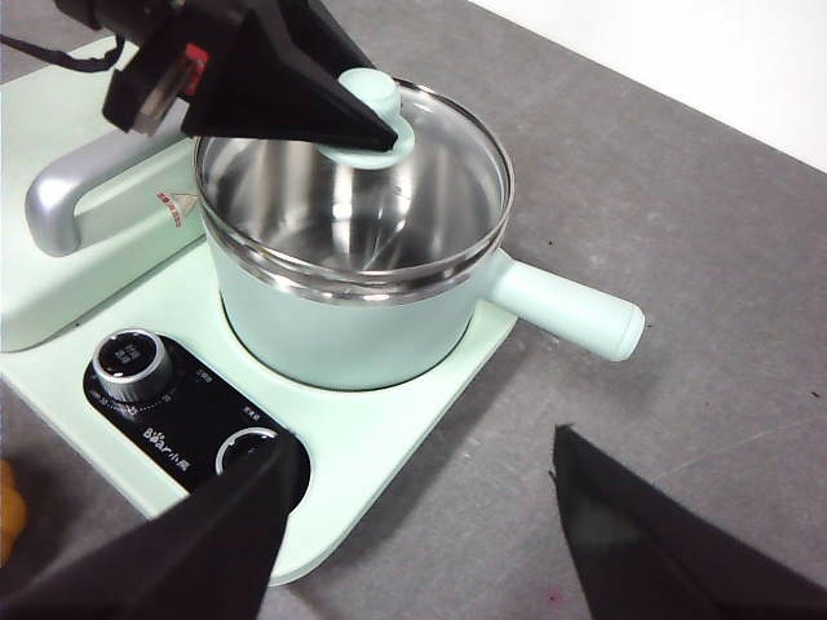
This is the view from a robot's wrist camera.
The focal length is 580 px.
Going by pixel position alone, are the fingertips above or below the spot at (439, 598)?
above
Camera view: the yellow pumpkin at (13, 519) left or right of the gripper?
left
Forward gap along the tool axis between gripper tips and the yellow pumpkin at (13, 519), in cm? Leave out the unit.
12.4
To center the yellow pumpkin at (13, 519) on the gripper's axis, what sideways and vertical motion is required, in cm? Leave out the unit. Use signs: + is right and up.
[-20.1, -12.8]
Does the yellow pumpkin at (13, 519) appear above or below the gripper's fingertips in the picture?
below
